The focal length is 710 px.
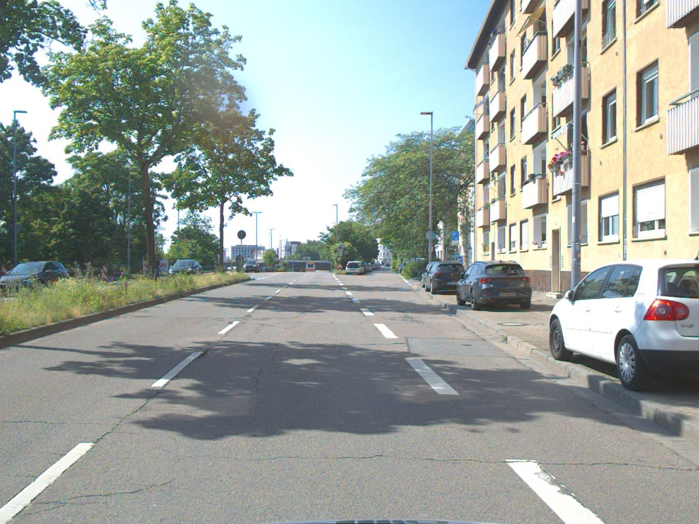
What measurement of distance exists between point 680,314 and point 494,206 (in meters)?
32.1

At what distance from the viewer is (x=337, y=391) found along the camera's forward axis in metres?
8.32

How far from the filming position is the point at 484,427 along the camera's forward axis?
6.67 metres

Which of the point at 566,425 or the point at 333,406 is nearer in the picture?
the point at 566,425

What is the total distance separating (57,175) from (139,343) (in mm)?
42267

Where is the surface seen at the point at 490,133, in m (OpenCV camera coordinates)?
(8.66, -7.52, 43.19)

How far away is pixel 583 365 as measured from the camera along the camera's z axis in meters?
9.94

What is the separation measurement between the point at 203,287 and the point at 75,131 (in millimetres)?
8311

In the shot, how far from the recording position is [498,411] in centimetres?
742

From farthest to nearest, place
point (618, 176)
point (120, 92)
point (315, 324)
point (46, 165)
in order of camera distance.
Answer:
point (46, 165), point (120, 92), point (618, 176), point (315, 324)

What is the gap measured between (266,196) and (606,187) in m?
26.1

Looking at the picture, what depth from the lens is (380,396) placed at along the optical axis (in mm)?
7969

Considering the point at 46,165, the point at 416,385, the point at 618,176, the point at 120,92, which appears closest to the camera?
the point at 416,385

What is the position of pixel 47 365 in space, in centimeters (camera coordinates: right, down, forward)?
(-414, 136, 972)

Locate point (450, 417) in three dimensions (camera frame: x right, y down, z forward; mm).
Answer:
(1007, 1480, 7055)

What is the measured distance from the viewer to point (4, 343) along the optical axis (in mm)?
11609

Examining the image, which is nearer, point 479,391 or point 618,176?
point 479,391

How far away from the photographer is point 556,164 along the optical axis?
81.2 feet

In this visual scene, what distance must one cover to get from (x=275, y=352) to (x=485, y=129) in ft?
114

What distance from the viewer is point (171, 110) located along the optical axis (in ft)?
92.0

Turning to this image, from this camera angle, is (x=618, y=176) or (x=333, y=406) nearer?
(x=333, y=406)

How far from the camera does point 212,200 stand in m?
43.7

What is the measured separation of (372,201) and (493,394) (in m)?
56.8
